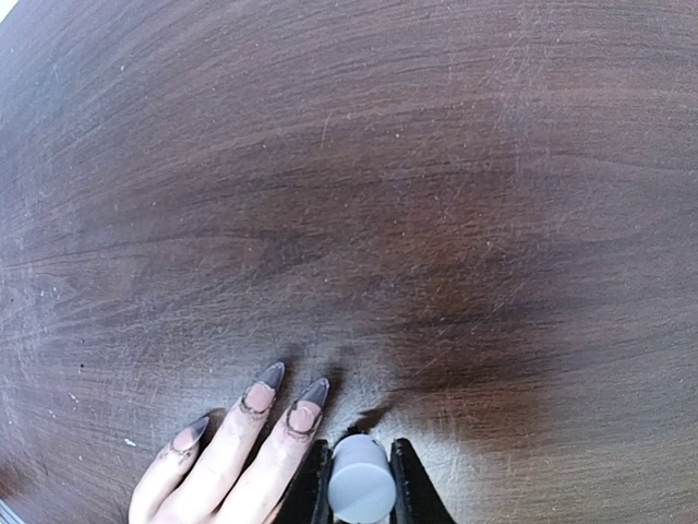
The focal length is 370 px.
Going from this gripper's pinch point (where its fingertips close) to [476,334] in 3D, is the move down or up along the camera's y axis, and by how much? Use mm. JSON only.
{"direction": "up", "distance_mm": 29}

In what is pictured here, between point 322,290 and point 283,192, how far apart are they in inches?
1.61

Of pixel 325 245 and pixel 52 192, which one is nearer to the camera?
pixel 325 245

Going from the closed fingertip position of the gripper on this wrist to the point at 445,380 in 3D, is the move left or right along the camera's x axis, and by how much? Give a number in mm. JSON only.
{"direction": "right", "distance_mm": 30}

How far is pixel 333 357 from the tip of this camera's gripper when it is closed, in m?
0.05

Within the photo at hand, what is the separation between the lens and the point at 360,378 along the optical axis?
13.0 centimetres

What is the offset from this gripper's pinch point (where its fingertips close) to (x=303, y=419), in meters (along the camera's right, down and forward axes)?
(-0.019, -0.001, 0.023)

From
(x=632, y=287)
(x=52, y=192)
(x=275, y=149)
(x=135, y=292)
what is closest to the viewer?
(x=632, y=287)

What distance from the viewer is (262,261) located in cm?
14.2

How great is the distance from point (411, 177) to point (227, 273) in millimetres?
83

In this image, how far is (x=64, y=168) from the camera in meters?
0.19

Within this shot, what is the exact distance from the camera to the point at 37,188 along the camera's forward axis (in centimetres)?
20.1

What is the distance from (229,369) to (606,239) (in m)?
0.15

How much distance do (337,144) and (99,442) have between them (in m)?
0.23

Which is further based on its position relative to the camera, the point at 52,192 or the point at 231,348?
the point at 52,192

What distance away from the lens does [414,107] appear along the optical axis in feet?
0.41

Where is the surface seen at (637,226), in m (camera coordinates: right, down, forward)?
(0.099, -0.012, 0.103)

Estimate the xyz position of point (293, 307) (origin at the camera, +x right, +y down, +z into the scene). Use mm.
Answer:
(-23, 18, 138)

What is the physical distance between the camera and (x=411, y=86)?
12.7 cm

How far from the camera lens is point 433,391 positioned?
123 millimetres

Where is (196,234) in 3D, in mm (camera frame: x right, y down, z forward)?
(-69, -11, 152)

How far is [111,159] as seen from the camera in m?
0.17

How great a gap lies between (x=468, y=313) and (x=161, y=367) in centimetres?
14.1

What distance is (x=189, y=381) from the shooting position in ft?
0.50

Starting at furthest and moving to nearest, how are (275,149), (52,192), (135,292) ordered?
(52,192) > (135,292) > (275,149)

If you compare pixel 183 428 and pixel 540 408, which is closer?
pixel 540 408

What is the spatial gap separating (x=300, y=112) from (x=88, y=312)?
165mm
